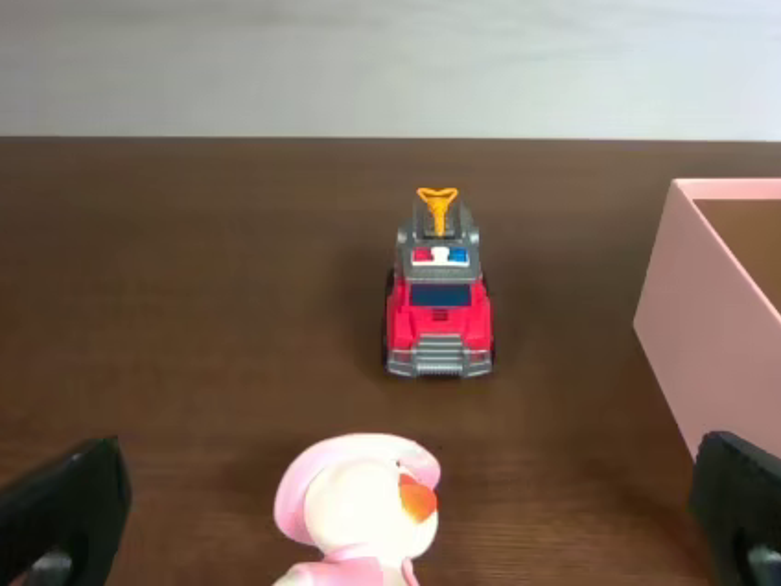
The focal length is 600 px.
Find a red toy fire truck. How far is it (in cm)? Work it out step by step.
Location: (439, 336)
Endpoints: (439, 190), (439, 375)
Span in pixels = 375 - 190 = 185 px
Physical span ~ 10.7 cm
Distance from the camera = focal length * physical span / span in pixels = 600 * 10.7 / 185 = 34.7 cm
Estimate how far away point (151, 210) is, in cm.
50.7
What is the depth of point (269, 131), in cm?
63.2
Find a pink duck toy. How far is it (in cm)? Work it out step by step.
Location: (358, 500)
Endpoints: (275, 509), (435, 509)
Span in pixels = 435 - 275 = 160 px
Physical span ~ 6.7 cm
Distance from the camera = focal length * physical span / span in pixels = 600 * 6.7 / 160 = 25.1 cm
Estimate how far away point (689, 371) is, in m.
0.30
